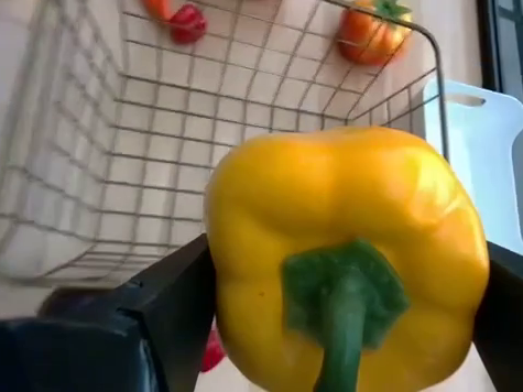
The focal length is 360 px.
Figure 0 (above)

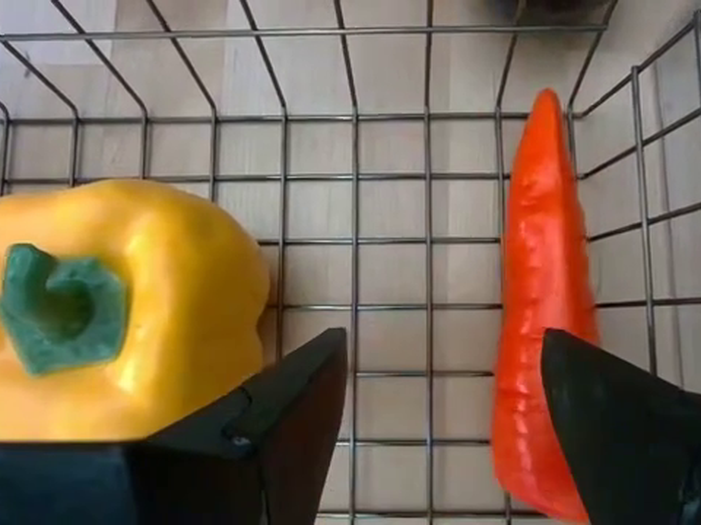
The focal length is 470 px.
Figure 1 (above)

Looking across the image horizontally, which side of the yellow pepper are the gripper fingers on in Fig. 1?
right

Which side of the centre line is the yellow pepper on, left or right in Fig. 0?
right

